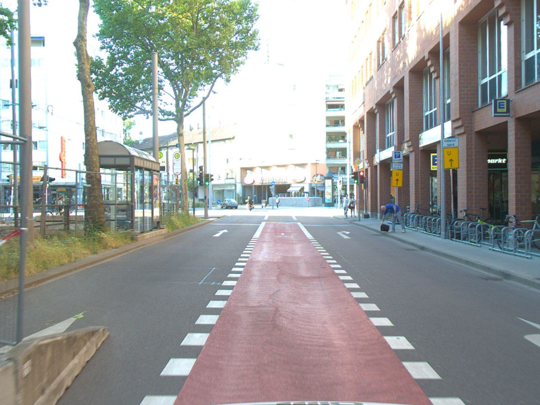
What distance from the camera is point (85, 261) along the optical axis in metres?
12.2

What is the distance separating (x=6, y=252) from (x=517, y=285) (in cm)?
946

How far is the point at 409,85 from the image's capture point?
26877 millimetres

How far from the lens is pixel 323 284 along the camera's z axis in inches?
392

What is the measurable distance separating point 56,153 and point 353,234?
65226 mm

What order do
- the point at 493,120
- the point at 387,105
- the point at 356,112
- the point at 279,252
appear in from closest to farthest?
1. the point at 279,252
2. the point at 493,120
3. the point at 387,105
4. the point at 356,112

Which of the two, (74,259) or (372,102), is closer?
(74,259)

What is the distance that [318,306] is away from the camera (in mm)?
7807

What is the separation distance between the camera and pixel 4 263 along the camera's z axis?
9793 mm

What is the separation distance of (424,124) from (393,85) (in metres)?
4.53

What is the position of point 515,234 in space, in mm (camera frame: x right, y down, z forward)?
(6433, 794, 14020)

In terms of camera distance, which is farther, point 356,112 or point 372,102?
point 356,112

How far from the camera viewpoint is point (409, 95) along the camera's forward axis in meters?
26.9

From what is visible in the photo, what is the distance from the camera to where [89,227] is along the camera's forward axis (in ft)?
51.9

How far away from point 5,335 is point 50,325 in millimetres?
711

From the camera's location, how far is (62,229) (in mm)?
16344

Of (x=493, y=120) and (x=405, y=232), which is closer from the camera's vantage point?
(x=493, y=120)

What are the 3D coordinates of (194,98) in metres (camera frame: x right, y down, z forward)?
(-4.78, -6.27, 34.64)

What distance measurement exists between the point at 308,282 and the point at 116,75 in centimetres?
2826

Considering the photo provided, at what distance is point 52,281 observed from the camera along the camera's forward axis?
9776 mm

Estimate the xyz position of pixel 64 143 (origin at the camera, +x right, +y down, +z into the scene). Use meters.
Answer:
(-29.11, -7.95, 78.51)

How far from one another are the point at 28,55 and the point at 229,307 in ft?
24.1

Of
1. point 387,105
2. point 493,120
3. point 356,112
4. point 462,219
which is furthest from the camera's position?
point 356,112
